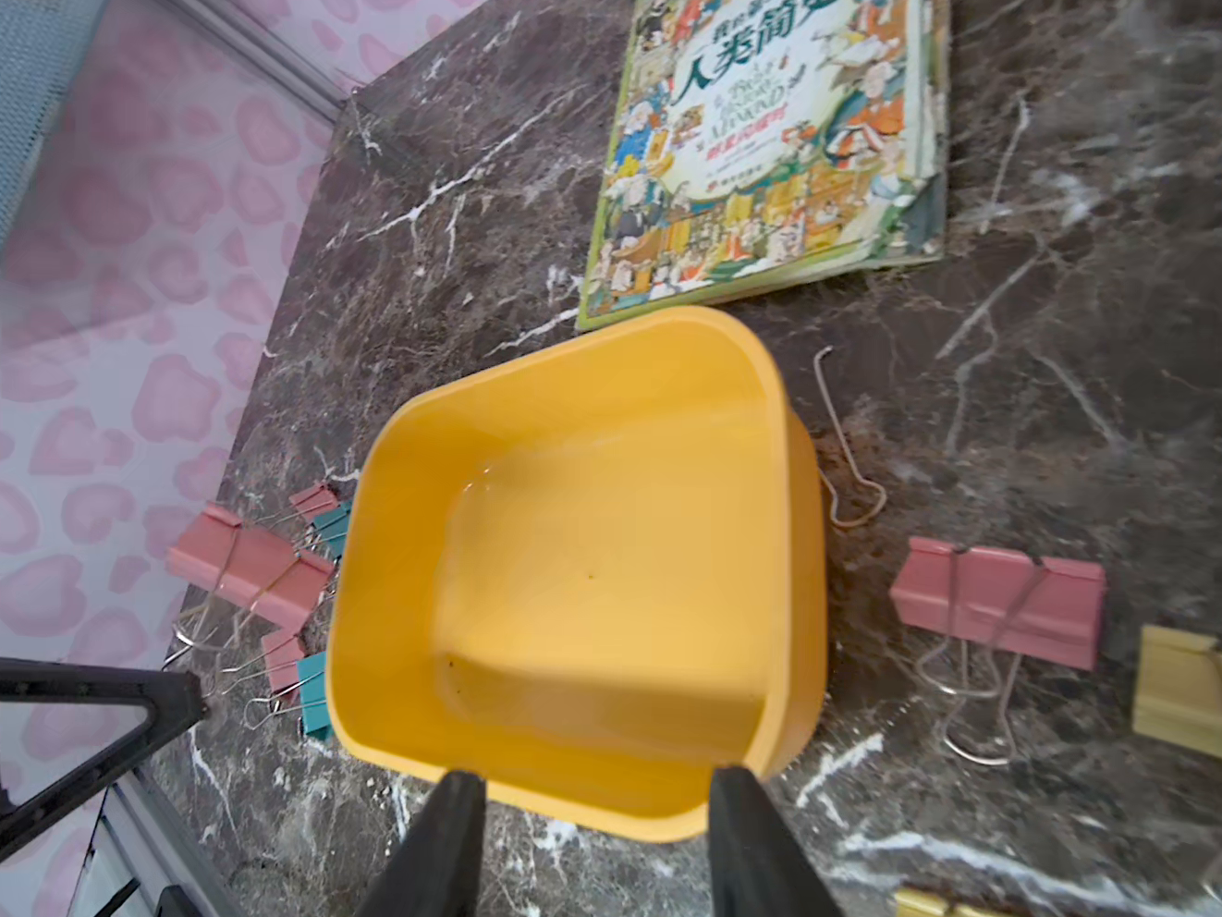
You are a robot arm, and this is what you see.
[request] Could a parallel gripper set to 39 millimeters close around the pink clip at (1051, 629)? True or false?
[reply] True.
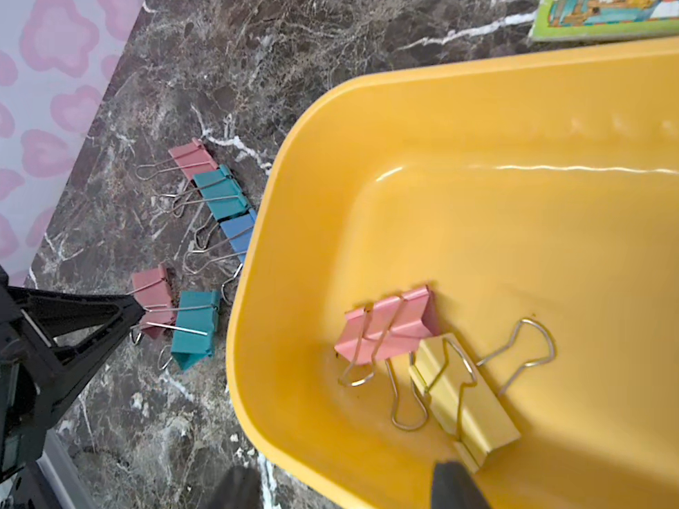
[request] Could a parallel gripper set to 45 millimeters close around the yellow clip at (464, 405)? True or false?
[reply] True.
